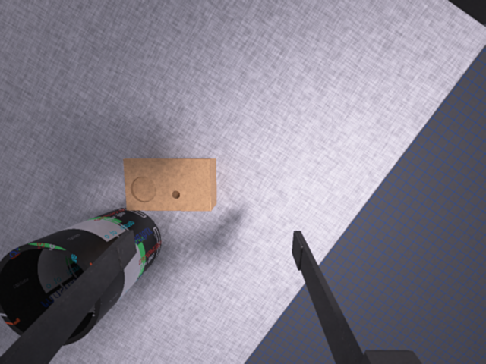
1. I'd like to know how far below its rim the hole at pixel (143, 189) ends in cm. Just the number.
0.4
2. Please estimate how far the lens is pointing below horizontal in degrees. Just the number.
83
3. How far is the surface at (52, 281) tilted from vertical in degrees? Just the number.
0
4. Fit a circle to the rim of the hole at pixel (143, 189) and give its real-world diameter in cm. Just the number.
2.4
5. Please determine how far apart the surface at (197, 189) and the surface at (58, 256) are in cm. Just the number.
13.6
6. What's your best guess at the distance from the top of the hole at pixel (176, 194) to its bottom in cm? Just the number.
1.3
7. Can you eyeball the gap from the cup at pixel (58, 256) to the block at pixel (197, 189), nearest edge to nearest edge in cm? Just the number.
1.0
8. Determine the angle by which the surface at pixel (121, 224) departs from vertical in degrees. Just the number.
0
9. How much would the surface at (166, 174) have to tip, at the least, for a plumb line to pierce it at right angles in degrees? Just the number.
0
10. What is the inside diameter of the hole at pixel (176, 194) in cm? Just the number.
0.8
